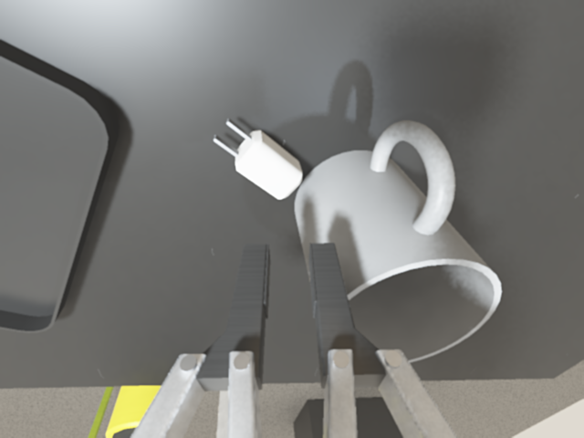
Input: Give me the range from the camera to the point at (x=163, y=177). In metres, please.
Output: Its depth is about 0.193 metres.
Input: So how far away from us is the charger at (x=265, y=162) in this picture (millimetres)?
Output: Looks like 165 millimetres.
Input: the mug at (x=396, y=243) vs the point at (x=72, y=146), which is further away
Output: That's the point at (x=72, y=146).
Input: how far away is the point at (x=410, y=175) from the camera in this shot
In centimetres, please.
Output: About 21.5 centimetres from the camera.
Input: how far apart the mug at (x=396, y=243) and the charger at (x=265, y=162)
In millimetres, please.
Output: About 84 millimetres.
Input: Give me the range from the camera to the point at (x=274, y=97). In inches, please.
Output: It's about 6.7 inches away.
